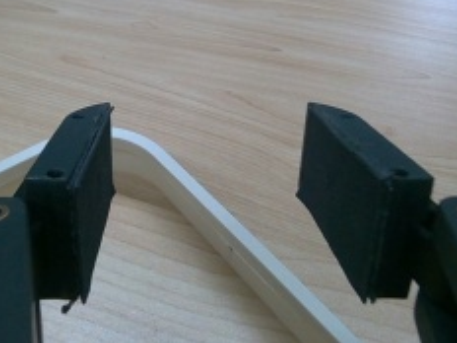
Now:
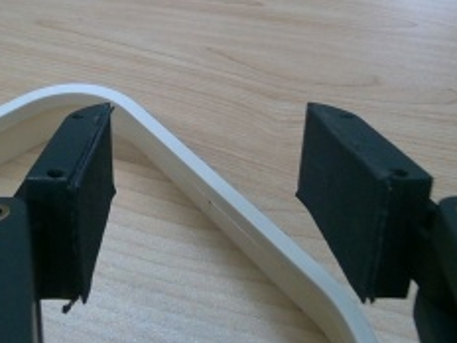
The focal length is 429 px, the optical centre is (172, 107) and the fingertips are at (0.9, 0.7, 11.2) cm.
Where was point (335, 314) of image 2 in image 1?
out of view
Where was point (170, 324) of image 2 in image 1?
out of view
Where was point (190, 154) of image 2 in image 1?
[207, 196]
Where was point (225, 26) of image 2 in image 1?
[244, 71]
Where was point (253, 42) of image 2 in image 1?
[270, 88]
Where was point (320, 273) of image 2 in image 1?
[336, 324]
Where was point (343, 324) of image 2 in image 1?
out of view
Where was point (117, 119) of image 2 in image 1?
[136, 155]
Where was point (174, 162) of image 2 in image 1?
[192, 203]
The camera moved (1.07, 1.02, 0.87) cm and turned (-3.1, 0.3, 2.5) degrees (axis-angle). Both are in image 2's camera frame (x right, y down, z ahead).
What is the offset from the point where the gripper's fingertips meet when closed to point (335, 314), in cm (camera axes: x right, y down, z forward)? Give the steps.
Match in image 1: out of view, so can't triangulate
Depth ≈ 13.4 cm
Right of the camera = (x - centre x) * depth / focal length = (335 - 172) * 13.4 / 429 = 5.1 cm
Down from the camera = (y - centre y) * depth / focal length = (314 - 107) * 13.4 / 429 = 6.5 cm
Offset = (right, down, depth) - fingertips = (5.1, 6.5, 13.4) - (0.9, 0.7, 11.2) = (4.2, 5.8, 2.2) cm
Between the fingers? no
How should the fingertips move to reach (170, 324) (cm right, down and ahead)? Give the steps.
Match in image 1: out of view, so can't triangulate
Depth ≈ 15.2 cm
Right of the camera = (x - centre x) * depth / focal length = (170 - 172) * 15.2 / 429 = -0.1 cm
Down from the camera = (y - centre y) * depth / focal length = (324 - 107) * 15.2 / 429 = 7.7 cm
Offset = (right, down, depth) - fingertips = (-0.1, 7.7, 15.2) - (0.9, 0.7, 11.2) = (-1.0, 7.0, 4.0) cm
Between the fingers? no
